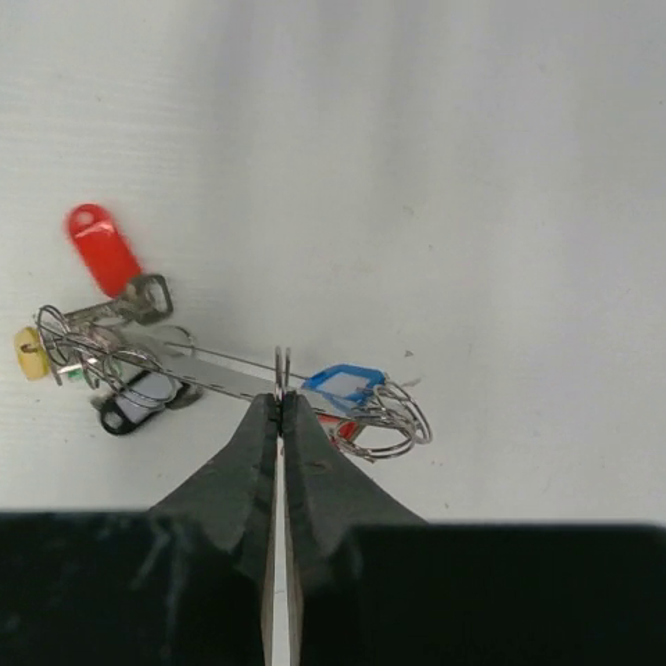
Question: Does the red-tagged key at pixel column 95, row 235 measure more than 4.1 cm in width? Yes or no?
Answer: no

Question: hey, quick one: which side does the red-tagged key need to scoot toward to be centred horizontally in the picture?
Answer: right

